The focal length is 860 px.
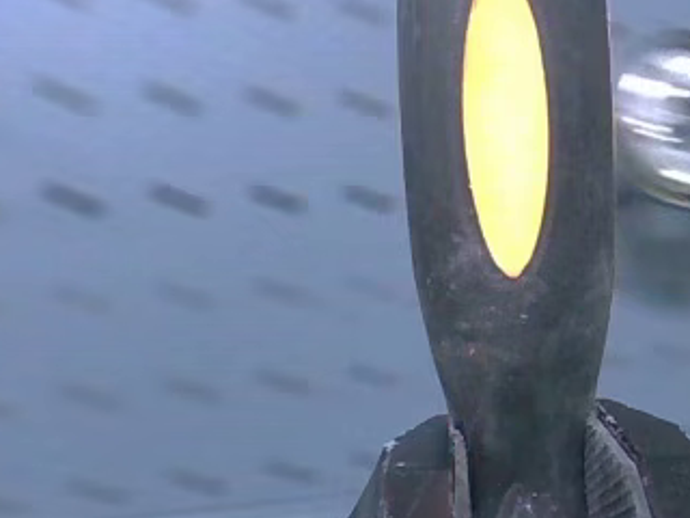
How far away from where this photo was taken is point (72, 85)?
9.51 inches

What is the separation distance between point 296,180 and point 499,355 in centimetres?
16.9

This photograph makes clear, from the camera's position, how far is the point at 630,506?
0.241 feet

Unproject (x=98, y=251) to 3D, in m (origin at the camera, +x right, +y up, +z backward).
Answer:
(-0.066, 0.001, -0.242)

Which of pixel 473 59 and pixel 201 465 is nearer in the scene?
pixel 473 59

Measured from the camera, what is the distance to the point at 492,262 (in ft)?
0.294

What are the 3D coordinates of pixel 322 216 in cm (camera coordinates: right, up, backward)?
(-0.6, 1.2, -25.4)

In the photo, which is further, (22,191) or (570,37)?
(22,191)

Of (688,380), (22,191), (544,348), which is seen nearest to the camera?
(544,348)

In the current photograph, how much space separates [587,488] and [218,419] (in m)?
0.172

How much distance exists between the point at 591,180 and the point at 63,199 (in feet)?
0.593

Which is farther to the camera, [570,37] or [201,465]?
[201,465]

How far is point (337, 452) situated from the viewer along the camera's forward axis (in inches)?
10.04

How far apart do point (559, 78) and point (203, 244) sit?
6.72 inches

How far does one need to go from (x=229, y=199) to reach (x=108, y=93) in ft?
0.136

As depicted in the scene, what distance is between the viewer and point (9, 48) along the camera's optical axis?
0.238 meters

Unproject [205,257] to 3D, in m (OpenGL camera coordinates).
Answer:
(-0.039, 0.000, -0.248)

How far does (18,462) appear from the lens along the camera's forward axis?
0.238m

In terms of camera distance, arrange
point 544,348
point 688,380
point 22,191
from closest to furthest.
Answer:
point 544,348
point 22,191
point 688,380

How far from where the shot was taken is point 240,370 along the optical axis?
24.9cm

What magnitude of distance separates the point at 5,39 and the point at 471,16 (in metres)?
0.181

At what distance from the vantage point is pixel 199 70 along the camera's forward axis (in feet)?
0.814

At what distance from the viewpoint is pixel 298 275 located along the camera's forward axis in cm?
25.3
